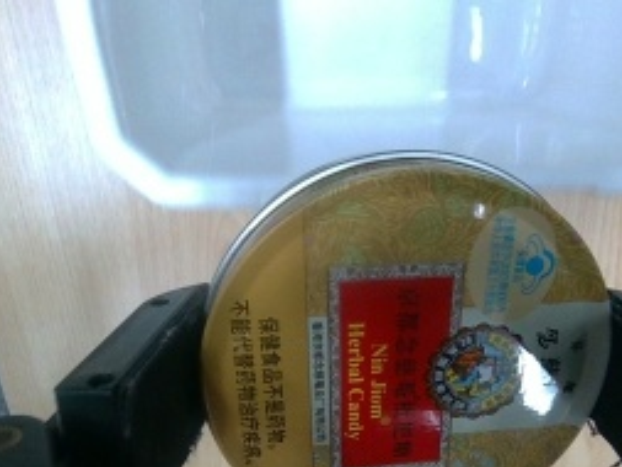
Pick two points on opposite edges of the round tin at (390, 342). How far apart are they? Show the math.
True size ≈ 6.7 cm
Endpoints: (205, 342), (608, 342)
Size in pixels = 608 - 205 = 403 px
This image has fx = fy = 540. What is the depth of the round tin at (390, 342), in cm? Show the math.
Distance = focal length × true size / size in pixels = 540 × 6.7 / 403 = 9.0 cm
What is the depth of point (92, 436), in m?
0.067
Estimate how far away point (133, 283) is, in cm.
26.5
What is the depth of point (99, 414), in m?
0.066
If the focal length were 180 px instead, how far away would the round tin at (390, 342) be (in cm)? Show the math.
Distance = focal length × true size / size in pixels = 180 × 6.7 / 403 = 3.0 cm
